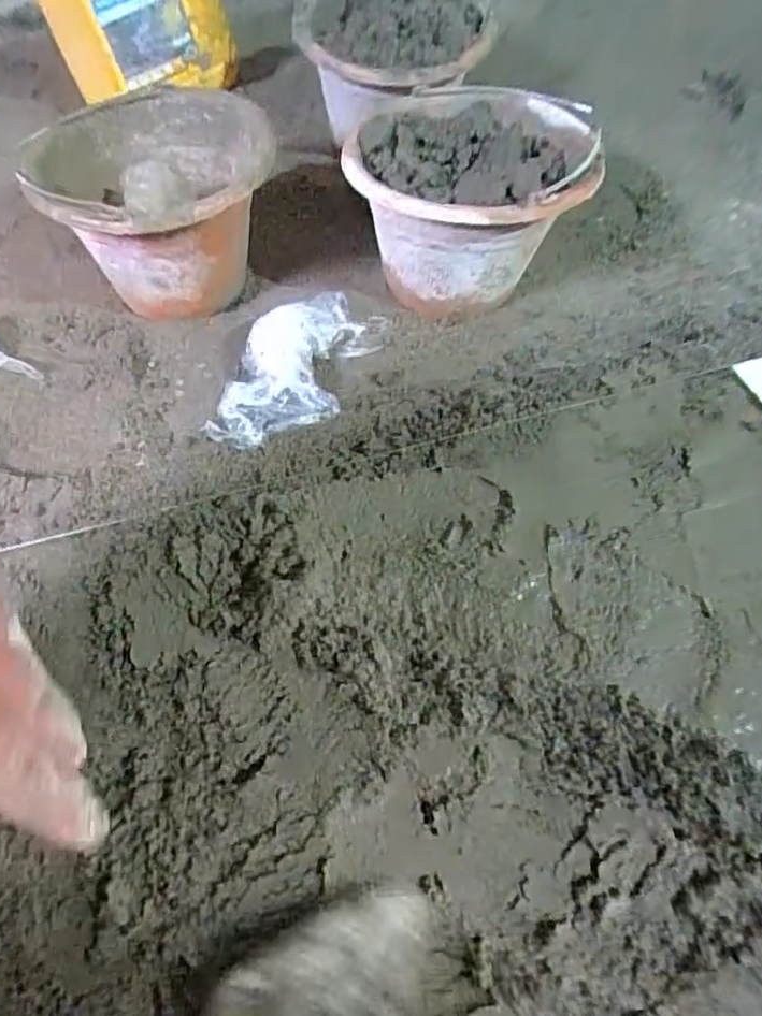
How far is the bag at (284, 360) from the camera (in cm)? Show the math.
Endpoints: (339, 291), (246, 448)
Physical span ≈ 19.7 cm
Span in the image = √((339 - 246)² + (448 - 291)²) = 182 px
Focal length ≈ 650 px
Depth = focal length × physical span / span in the image = 650 × 19.7 / 182 = 70.4 cm
